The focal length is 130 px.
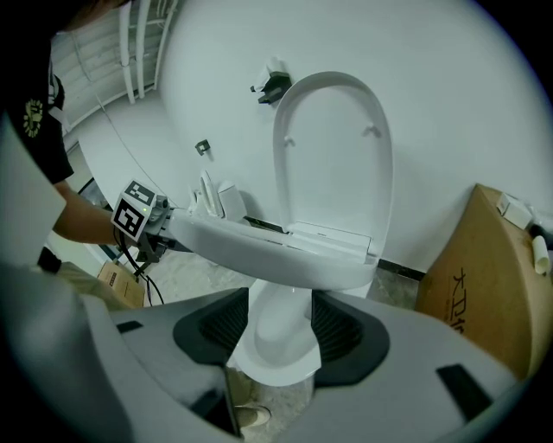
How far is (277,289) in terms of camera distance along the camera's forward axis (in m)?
0.51

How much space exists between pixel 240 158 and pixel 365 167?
3.266 feet

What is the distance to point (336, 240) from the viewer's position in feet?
1.45

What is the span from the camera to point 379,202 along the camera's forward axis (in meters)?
0.32

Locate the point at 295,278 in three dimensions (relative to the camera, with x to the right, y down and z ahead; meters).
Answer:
(0.011, 0.032, 0.075)

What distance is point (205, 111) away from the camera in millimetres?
886

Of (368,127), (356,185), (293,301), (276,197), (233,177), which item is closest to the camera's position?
(368,127)

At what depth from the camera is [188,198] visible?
2.16 metres

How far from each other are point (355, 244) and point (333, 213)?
13.3 centimetres

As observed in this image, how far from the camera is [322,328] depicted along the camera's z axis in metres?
0.07

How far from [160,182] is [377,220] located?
2828mm

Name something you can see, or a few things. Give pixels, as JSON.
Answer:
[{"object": "seat", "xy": [258, 246]}]

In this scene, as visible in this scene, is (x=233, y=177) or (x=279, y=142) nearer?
(x=279, y=142)

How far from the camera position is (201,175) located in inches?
41.03

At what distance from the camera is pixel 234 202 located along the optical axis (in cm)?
113.9

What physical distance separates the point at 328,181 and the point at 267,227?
3.715ft

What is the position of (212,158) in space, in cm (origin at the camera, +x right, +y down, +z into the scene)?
(-78.5, -79.3, 136.7)

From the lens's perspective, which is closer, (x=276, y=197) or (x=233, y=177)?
(x=276, y=197)
